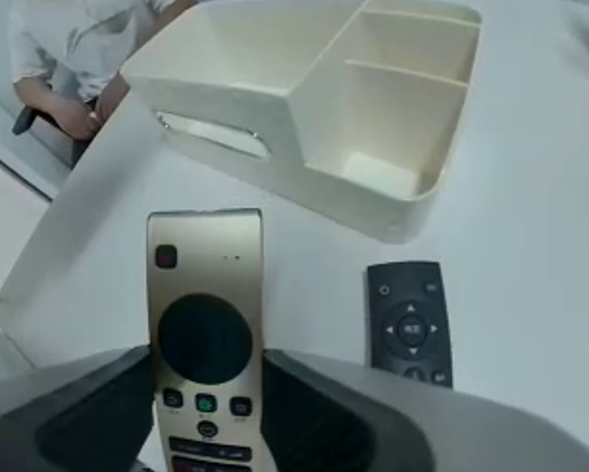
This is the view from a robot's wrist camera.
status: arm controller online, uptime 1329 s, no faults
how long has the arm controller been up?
it's been up for 1329 s.

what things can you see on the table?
two remotes and an organizer bin

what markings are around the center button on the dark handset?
small light arrows

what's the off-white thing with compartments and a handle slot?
a storage organizer

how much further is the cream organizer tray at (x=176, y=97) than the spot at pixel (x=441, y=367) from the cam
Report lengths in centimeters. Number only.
2.5

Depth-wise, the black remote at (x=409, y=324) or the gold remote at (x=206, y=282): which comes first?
gold remote

